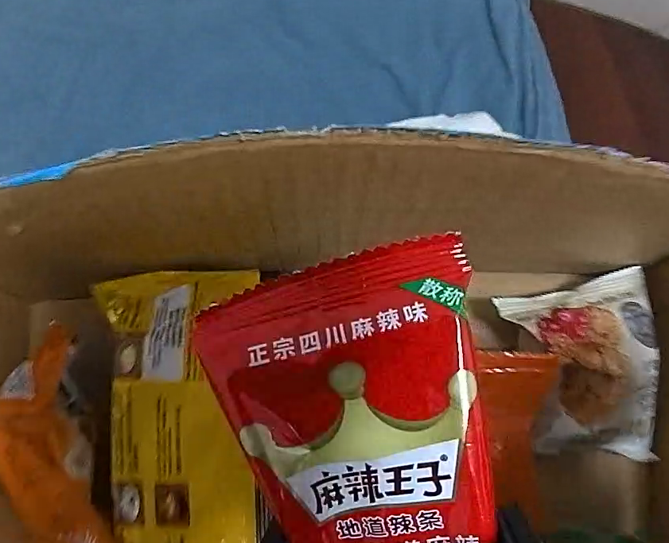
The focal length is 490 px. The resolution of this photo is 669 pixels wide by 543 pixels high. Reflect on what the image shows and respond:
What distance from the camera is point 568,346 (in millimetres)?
187

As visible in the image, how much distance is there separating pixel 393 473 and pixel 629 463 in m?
0.178

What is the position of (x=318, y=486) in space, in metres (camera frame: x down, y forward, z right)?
(0.041, 0.089, -0.004)

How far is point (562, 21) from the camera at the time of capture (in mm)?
1350

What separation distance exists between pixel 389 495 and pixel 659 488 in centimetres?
18.5

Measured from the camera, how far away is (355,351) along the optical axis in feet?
0.289

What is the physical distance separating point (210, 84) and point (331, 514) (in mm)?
637

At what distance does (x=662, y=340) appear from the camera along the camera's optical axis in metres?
0.191

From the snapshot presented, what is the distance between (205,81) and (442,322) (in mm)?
632

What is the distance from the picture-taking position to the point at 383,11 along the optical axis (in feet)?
2.154

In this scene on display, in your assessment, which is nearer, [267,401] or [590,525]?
[267,401]

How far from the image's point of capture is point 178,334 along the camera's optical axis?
16.3 centimetres

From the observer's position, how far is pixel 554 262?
0.660 feet

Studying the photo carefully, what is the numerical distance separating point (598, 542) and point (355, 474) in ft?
0.508

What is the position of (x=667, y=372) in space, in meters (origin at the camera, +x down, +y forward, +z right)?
(0.040, 0.188, 0.154)

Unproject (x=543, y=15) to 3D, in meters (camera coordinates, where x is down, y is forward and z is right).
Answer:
(-0.874, 1.340, 0.621)

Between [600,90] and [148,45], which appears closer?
[148,45]

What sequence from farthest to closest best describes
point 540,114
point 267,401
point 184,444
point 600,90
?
point 600,90 > point 540,114 > point 184,444 > point 267,401

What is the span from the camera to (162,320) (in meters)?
0.165

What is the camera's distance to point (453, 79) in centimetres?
61.3

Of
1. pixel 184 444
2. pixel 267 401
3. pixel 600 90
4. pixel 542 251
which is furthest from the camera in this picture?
pixel 600 90

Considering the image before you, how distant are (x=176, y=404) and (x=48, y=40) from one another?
76.0 centimetres

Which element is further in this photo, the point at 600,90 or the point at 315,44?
the point at 600,90
